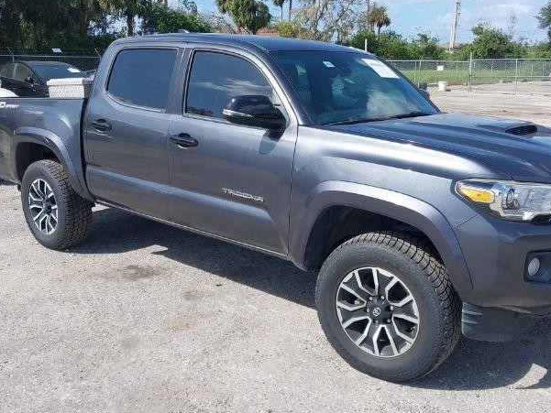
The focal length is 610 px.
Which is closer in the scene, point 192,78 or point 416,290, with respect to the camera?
point 416,290

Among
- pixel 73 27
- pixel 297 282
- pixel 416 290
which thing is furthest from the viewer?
pixel 73 27

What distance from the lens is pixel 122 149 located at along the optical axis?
15.8ft

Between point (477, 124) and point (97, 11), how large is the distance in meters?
39.3

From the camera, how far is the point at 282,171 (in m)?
3.73

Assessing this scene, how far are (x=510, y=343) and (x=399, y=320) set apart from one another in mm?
989

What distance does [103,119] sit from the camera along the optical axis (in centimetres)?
496

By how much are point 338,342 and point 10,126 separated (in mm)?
3974

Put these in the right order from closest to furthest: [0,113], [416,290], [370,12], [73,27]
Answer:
[416,290] → [0,113] → [73,27] → [370,12]

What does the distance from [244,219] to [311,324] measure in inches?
34.1

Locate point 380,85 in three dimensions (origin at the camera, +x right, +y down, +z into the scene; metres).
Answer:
(0.79, -0.91, 4.54)

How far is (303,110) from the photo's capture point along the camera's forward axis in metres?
3.81

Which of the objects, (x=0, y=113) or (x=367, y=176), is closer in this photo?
(x=367, y=176)

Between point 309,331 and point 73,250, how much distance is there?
2.69 m

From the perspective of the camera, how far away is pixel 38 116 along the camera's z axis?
5531mm

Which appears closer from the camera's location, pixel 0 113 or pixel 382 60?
pixel 382 60

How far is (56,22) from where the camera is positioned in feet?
115

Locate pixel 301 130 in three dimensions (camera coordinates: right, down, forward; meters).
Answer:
(0.16, -0.47, 3.72)

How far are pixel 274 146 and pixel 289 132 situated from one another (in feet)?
0.43

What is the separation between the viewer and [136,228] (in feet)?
21.2

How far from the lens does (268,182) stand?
382 centimetres

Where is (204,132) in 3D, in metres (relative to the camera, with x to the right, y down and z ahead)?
(-0.48, -0.51, 4.19)

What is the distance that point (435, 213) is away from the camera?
3.07 metres
